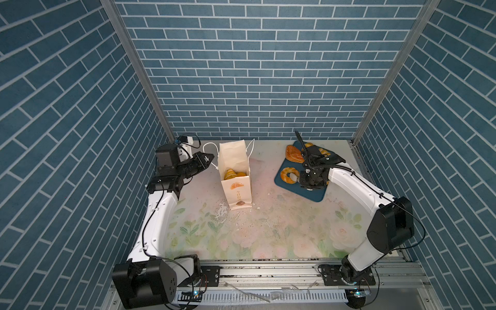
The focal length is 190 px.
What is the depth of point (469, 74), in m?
0.60
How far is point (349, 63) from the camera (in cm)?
90.6
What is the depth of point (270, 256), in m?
0.80
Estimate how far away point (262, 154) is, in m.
1.18
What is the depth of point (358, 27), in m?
0.79
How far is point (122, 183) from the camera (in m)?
0.80
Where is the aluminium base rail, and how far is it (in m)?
(224, 285), 0.735 m
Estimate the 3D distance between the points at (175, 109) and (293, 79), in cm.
68.5
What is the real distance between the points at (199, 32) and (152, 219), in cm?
76.1
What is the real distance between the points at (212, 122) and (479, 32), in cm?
114.0
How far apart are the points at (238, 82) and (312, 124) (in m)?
0.52
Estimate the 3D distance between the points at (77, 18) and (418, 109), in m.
1.28
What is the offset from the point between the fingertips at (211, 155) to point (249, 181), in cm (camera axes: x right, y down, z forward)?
15.2, 10.2, -0.6
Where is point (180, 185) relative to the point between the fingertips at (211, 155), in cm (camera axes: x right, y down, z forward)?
-4.7, 9.0, -19.8
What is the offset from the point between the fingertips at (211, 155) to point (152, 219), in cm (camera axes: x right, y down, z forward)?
-6.9, 15.6, -31.3
